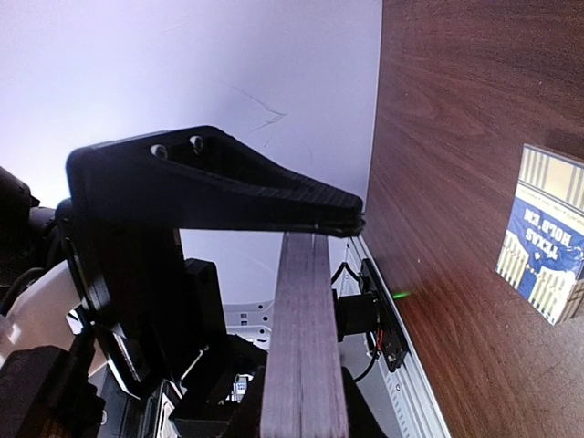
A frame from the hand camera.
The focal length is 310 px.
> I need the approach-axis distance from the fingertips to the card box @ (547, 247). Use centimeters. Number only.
5.6
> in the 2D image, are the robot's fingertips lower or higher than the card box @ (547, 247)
lower
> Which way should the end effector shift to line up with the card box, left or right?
right
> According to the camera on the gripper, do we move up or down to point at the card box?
up
